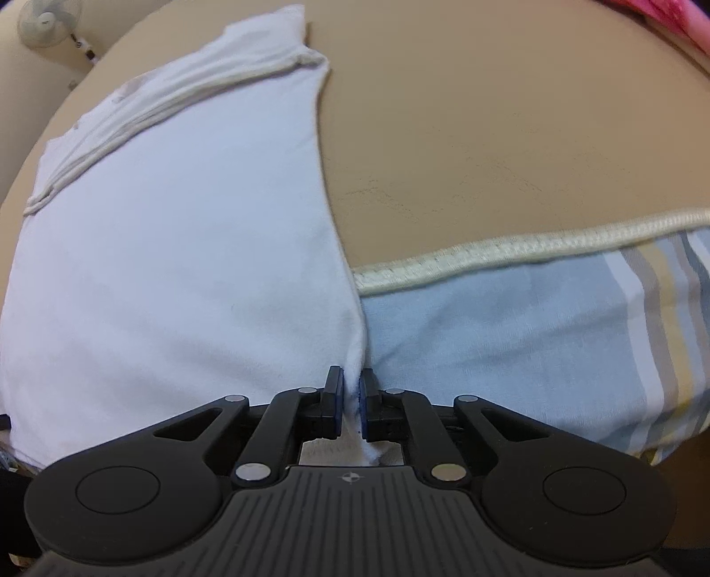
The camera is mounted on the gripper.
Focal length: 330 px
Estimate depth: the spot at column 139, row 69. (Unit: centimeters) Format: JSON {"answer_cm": 43.5}
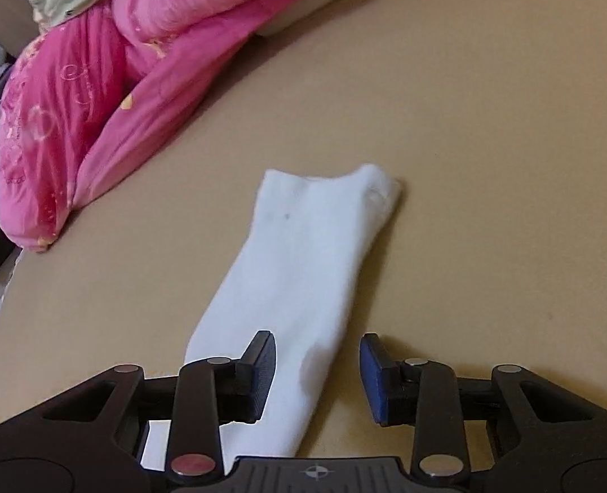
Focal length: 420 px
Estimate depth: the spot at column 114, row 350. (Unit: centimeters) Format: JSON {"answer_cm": 31.5}
